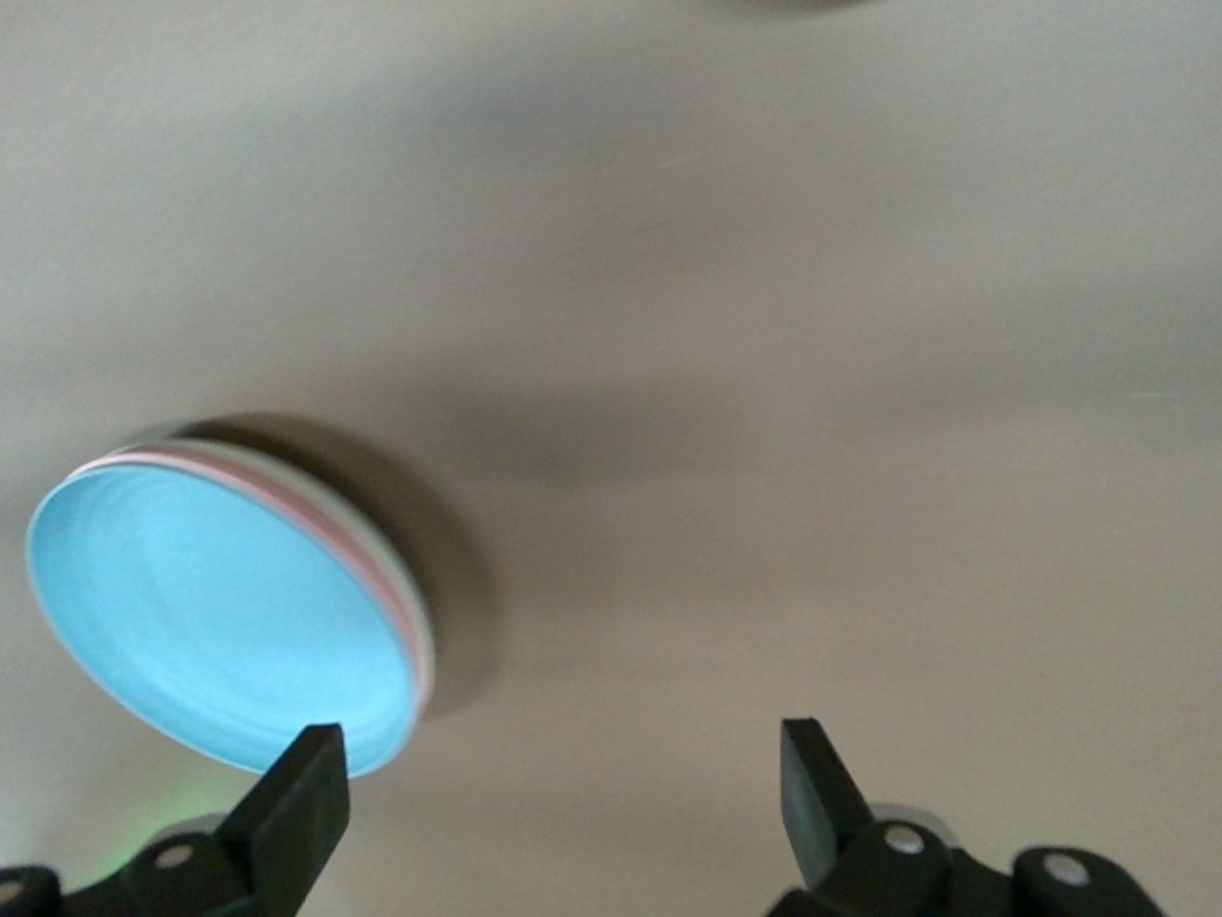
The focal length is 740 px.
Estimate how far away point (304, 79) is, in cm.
25.4
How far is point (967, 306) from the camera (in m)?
0.24
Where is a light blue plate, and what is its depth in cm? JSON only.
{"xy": [222, 625], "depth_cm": 37.8}
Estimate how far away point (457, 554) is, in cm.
35.0
